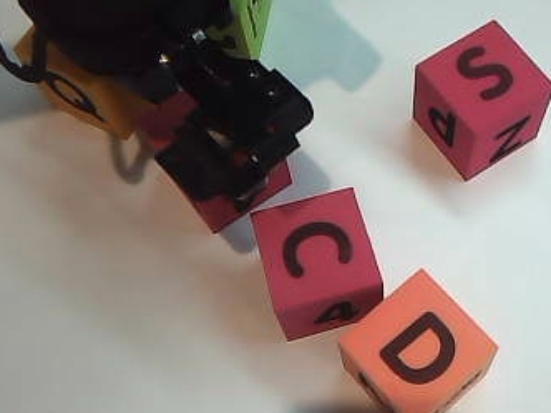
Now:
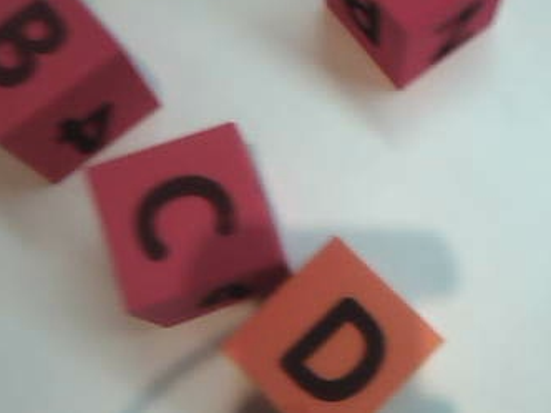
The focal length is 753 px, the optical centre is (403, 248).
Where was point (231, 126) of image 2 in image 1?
[352, 190]
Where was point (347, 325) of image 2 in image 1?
[428, 331]
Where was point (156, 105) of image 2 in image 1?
[289, 182]
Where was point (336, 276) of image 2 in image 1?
[421, 296]
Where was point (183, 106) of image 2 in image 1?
[307, 185]
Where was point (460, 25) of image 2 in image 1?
[512, 134]
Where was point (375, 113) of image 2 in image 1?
[448, 196]
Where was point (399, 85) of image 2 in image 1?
[465, 177]
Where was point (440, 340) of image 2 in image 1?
[495, 347]
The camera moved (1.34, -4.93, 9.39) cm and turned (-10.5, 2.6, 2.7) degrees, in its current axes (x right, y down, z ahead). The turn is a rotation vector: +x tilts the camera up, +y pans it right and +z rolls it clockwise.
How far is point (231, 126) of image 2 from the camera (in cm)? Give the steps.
Same point in image 1: (352, 190)
Lens distortion: small
Without the rotation = (352, 190) rotated by (10.5, -2.6, -2.7) degrees = (309, 50)
Shift in x = 309 − 231 = 78 px
Pixels from centre = 309 − 403 = -94 px
Depth = (focal length × move right − pixels from centre × move ahead) ÷ shift = (753 × 1.34 − (-94) × 9.39) ÷ 78 = (1009.02 − (-882.66)) ÷ 78 = 1891.68 ÷ 78 = 24.3 cm
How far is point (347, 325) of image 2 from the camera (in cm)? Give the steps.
Same point in image 1: (428, 331)
Lens distortion: small
Without the rotation = (428, 331) rotated by (10.5, -2.6, -2.7) degrees = (394, 192)
Shift in y = 192 − 325 = -133 px
Pixels from centre = 192 − 248 = -56 px
Depth = (focal length × move down − pixels from centre × move ahead) ÷ shift = (753 × (-4.93) − (-56) × 9.39) ÷ (-133) = (-3712.29 − (-525.84)) ÷ (-133) = -3186.45 ÷ (-133) = 24.0 cm
